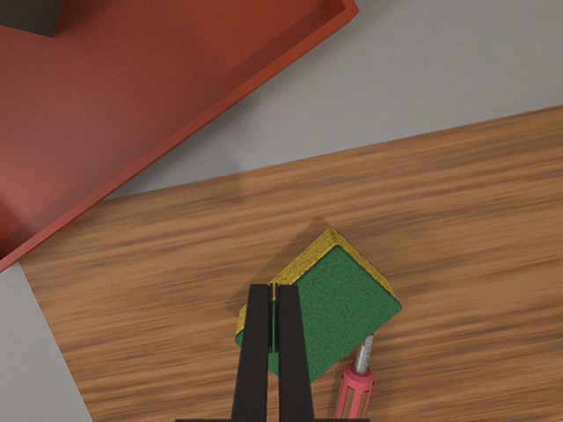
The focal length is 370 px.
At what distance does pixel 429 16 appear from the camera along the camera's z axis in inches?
8.73

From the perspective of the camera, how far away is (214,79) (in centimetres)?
22.9

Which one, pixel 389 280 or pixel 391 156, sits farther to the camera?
pixel 389 280

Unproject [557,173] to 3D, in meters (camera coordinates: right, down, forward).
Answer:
(0.187, -0.025, 0.251)

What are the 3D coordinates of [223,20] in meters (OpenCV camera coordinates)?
(-0.035, -0.113, 0.219)

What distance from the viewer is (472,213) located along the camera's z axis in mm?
259

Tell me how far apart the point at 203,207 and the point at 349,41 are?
143 millimetres

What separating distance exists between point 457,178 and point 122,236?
0.24 meters

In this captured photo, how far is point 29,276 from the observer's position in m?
0.27

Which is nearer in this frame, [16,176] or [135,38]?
[135,38]

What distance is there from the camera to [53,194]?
9.88 inches

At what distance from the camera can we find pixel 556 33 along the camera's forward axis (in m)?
0.23

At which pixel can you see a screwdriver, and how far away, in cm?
(356, 385), 27.5 cm

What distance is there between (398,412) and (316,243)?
0.17 meters

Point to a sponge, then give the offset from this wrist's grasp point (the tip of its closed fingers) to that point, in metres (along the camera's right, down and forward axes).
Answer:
(332, 301), offset (0.036, 0.017, 0.081)

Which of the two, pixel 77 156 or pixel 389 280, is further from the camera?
pixel 389 280

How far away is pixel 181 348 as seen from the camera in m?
0.29

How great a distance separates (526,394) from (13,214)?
420 millimetres

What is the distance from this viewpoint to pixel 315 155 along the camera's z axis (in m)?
0.25
